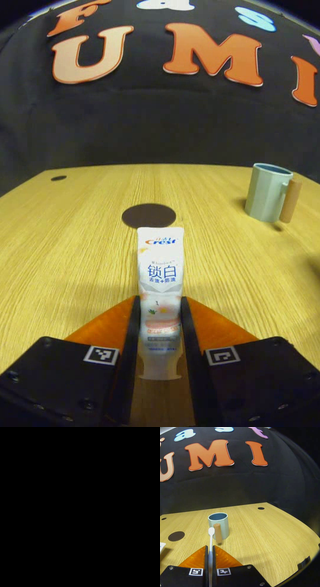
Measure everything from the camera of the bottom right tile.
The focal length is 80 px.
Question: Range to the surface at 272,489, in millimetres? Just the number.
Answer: 709

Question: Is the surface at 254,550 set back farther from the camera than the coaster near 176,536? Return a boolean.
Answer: False

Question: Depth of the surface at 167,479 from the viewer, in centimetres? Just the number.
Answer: 44.4

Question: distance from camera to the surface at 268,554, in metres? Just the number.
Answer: 0.207

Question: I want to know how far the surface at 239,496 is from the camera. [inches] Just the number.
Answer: 26.5

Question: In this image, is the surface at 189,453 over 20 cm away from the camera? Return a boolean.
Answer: True

